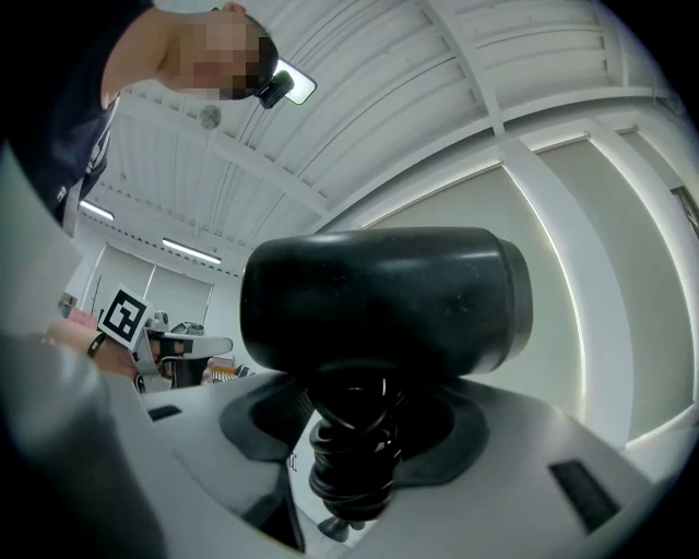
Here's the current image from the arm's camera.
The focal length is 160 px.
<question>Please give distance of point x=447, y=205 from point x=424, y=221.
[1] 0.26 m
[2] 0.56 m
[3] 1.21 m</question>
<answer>[1] 0.26 m</answer>
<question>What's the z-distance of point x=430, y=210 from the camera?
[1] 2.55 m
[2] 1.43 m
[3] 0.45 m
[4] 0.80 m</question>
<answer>[2] 1.43 m</answer>
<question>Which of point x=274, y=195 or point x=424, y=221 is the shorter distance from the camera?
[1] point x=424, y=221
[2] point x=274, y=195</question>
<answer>[1] point x=424, y=221</answer>
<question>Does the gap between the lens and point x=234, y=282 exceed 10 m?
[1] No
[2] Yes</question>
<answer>[1] No</answer>
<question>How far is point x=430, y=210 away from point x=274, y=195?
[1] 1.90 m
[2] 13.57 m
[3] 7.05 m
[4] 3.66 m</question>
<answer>[1] 1.90 m</answer>
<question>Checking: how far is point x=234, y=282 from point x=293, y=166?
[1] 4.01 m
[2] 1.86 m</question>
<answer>[1] 4.01 m</answer>
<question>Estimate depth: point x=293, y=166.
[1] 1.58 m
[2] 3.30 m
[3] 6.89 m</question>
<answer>[1] 1.58 m</answer>
